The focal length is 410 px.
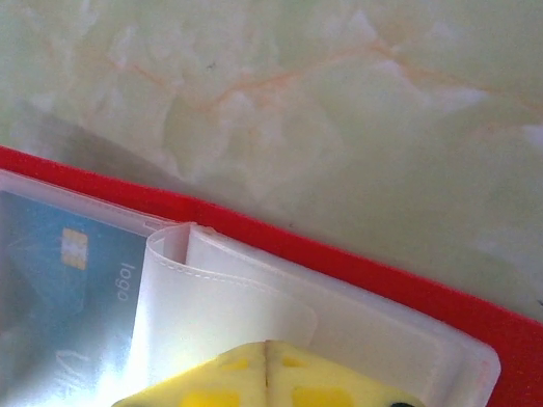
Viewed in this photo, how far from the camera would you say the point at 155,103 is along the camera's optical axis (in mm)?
109

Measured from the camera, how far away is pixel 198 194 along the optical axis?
10.8 cm

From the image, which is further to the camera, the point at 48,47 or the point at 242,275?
the point at 48,47

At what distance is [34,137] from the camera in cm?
13.3

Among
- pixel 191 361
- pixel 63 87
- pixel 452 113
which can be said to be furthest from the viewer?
pixel 63 87

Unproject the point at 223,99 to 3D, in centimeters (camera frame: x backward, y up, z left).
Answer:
(-10.0, 2.6, 1.2)

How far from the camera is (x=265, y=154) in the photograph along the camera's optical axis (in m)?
0.098

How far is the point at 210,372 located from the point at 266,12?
78mm

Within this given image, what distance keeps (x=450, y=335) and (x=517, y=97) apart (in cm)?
4.7

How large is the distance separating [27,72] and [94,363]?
9.6 cm

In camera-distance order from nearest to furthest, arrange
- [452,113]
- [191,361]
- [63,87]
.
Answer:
[452,113], [191,361], [63,87]

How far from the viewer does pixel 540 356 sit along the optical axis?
0.077 m

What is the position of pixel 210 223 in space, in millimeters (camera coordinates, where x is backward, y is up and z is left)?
(-102, -5, 16)

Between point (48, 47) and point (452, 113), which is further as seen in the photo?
point (48, 47)

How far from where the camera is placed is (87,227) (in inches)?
4.25

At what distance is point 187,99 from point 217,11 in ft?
0.074

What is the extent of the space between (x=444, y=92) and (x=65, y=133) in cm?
11.0

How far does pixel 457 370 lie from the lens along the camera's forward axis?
0.258ft

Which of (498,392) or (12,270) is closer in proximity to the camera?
(498,392)

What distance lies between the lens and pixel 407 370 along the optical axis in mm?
82

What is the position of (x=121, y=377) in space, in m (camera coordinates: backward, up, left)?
(-0.115, -0.050, 0.043)

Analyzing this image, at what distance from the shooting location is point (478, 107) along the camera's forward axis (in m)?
0.077

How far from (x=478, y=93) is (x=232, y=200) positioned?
5.9cm
